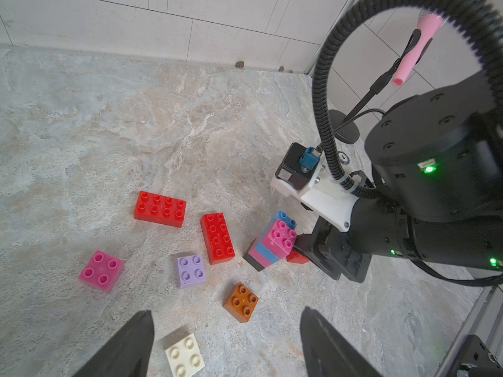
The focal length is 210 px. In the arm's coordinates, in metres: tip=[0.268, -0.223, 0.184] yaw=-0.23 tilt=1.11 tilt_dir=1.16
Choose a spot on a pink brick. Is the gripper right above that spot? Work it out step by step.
Pink brick: pixel (99, 275)
Where the gripper would land: (174, 338)
Offset right in the image ≈ -0.087 m
Offset up in the image ≈ 0.050 m
Image right, in the arm's axes = (cos(yaw), sin(yaw)) = (cos(-0.23), sin(-0.23)) = (0.974, -0.228)
Image up, in the arm's axes = (-sin(yaw), cos(yaw)) = (0.228, 0.974)
Move = offset right * image right + offset up * image up = -0.087 * (0.974, -0.228) + 0.050 * (0.228, 0.974) = (-0.073, 0.069) m
Goal = tip + move = (0.268, -0.223) + (-0.073, 0.069) = (0.195, -0.154) m
Length of the move = sqrt((-0.073)^2 + 0.069^2) = 0.100 m
Lined up (within 0.02 m)? 0.100 >= 0.02, so no
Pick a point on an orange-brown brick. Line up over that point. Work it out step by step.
Orange-brown brick: pixel (240, 304)
Where the gripper would land: (174, 338)
Offset right in the image ≈ 0.069 m
Offset up in the image ≈ 0.031 m
Image right, in the arm's axes = (cos(yaw), sin(yaw)) = (cos(-0.23), sin(-0.23)) = (0.974, -0.228)
Image up, in the arm's axes = (-sin(yaw), cos(yaw)) = (0.228, 0.974)
Move = offset right * image right + offset up * image up = 0.069 * (0.974, -0.228) + 0.031 * (0.228, 0.974) = (0.074, 0.014) m
Goal = tip + move = (0.268, -0.223) + (0.074, 0.014) = (0.342, -0.209) m
Length of the move = sqrt(0.074^2 + 0.014^2) = 0.075 m
Lined up before moving (within 0.02 m)? 0.075 >= 0.02, so no
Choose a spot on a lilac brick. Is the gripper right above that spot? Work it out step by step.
Lilac brick: pixel (191, 271)
Where the gripper would land: (174, 338)
Offset right in the image ≈ 0.008 m
Offset up in the image ≈ 0.061 m
Image right, in the arm's axes = (cos(yaw), sin(yaw)) = (cos(-0.23), sin(-0.23)) = (0.974, -0.228)
Image up, in the arm's axes = (-sin(yaw), cos(yaw)) = (0.228, 0.974)
Move = offset right * image right + offset up * image up = 0.008 * (0.974, -0.228) + 0.061 * (0.228, 0.974) = (0.022, 0.058) m
Goal = tip + move = (0.268, -0.223) + (0.022, 0.058) = (0.290, -0.165) m
Length of the move = sqrt(0.022^2 + 0.058^2) = 0.062 m
Lined up (within 0.02 m)? 0.062 >= 0.02, so no
